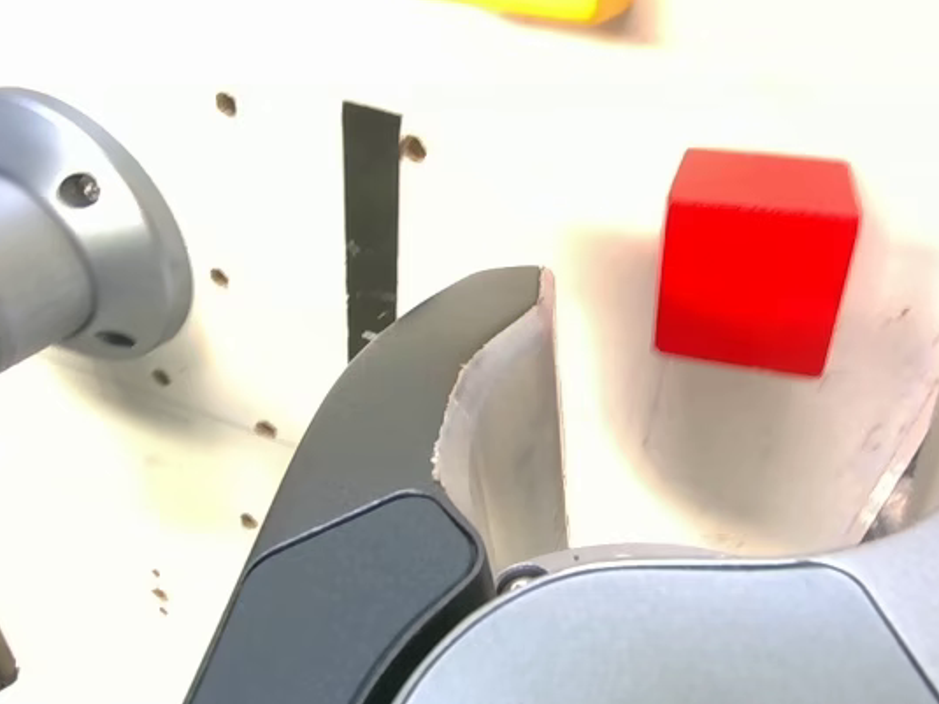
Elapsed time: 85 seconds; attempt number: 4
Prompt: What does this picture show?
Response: A robot gripper is reaching towards a red block on a pale surface dotted with small holes, with a dark strip, a metal cylindrical part and part of a yellow object also in view.

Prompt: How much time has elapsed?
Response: 85 seconds have elapsed.

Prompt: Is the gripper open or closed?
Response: It is open

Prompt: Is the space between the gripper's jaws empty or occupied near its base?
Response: Empty

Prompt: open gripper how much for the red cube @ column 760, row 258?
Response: Just about 39 mm.

